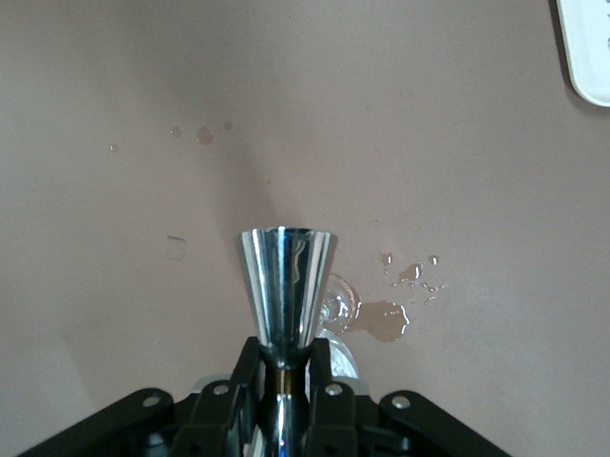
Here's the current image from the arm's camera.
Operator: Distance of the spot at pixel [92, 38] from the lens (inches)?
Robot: 14.7in
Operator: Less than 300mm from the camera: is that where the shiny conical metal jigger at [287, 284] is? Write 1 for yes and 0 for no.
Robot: 1
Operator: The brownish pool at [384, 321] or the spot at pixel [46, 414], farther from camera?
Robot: the spot at pixel [46, 414]
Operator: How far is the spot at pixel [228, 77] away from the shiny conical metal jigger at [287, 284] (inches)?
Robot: 11.3in
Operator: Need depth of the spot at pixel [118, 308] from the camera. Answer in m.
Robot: 0.427m
